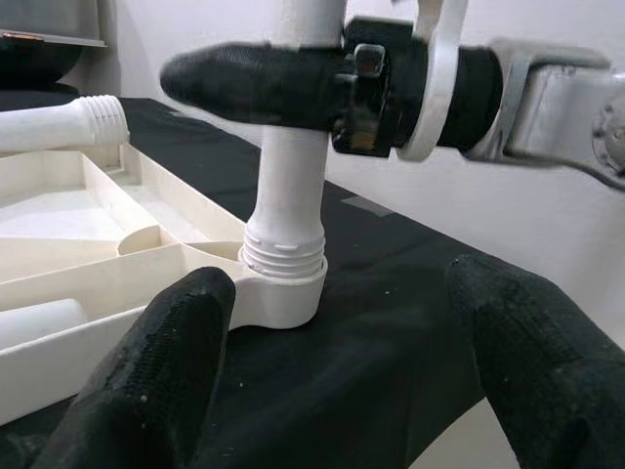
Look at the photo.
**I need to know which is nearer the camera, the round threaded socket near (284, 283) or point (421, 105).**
point (421, 105)

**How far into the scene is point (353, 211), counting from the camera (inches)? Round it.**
19

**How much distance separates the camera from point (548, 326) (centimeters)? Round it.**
7

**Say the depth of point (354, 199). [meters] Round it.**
0.52

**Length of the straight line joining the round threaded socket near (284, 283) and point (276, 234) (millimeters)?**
31

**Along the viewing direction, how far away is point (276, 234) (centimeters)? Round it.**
23

